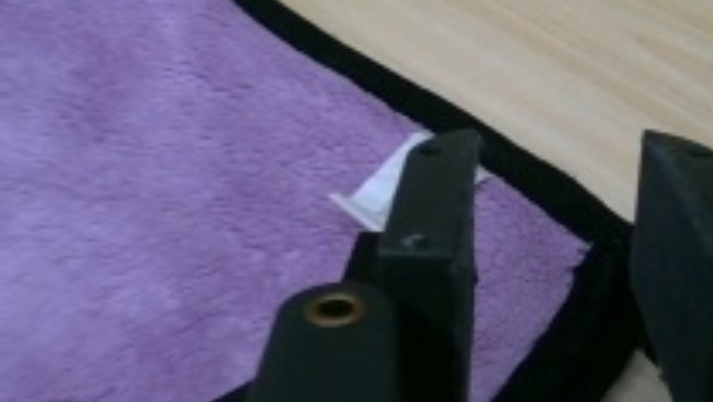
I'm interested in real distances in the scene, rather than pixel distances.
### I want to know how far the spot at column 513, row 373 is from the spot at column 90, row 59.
130 mm.

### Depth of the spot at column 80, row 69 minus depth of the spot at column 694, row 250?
119 mm.

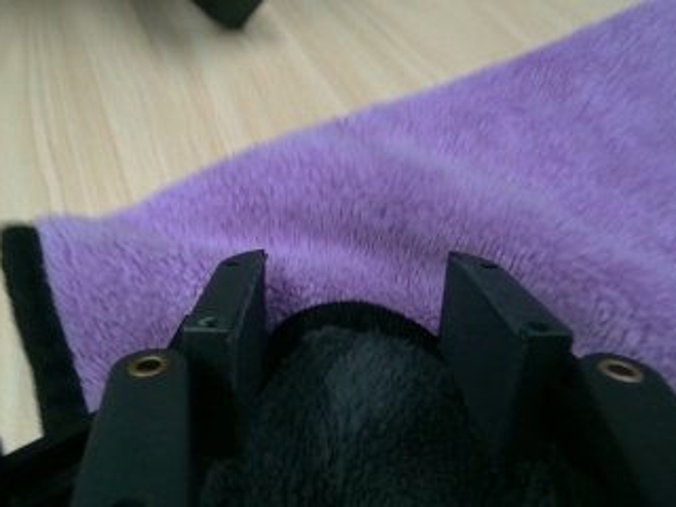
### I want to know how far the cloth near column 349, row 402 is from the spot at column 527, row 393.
31 mm.

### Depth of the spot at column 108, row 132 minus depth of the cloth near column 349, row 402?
78 mm.

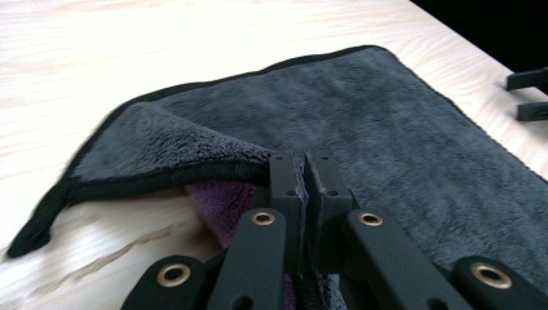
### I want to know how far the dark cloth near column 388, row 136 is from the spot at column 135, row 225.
213 mm.

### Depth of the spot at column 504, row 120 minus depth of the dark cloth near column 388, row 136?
104 mm.

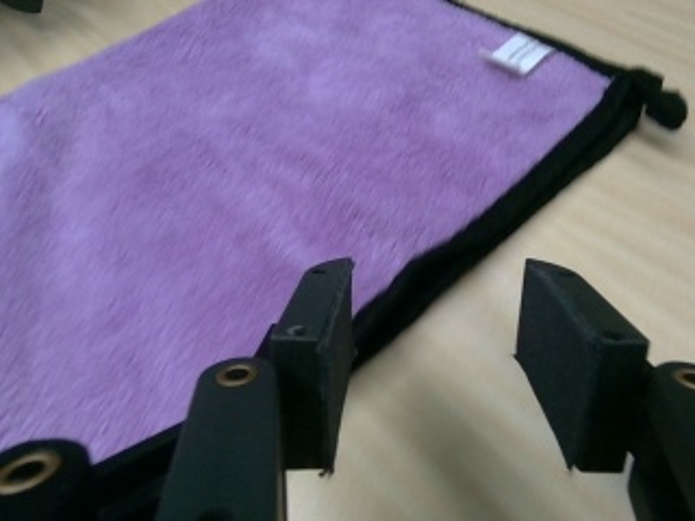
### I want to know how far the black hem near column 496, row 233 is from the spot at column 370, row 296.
50 mm.

